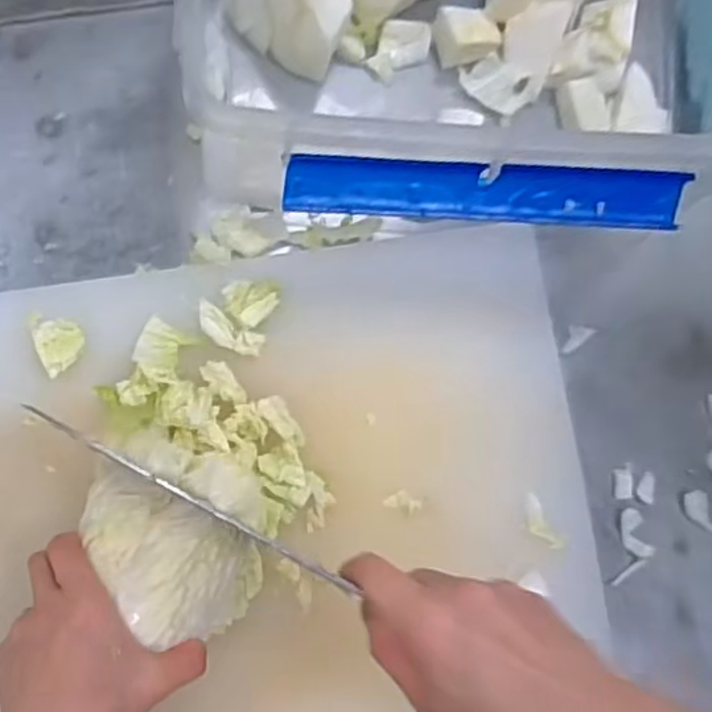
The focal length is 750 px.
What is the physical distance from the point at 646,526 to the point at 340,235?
0.286 m

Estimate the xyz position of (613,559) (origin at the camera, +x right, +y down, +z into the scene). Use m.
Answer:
(0.168, 0.146, 0.546)

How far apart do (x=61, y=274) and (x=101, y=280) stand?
3.4 cm

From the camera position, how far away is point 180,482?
0.394 m

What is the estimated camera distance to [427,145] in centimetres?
48.3

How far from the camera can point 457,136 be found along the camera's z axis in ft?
1.589

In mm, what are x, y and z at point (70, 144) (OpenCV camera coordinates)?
(-204, -141, 544)

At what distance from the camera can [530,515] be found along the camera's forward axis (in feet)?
1.692

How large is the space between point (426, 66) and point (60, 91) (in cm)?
25.8

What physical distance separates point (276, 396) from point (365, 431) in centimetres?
6.2

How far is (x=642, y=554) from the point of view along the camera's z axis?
54.3 centimetres

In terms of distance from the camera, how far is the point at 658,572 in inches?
21.28

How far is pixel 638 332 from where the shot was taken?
59.4 cm

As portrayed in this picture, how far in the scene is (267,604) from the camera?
45.3 cm

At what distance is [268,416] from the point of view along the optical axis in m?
0.489

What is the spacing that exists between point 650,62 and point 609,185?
20.4 cm

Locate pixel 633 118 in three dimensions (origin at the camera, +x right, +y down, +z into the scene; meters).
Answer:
(0.174, -0.145, 0.628)
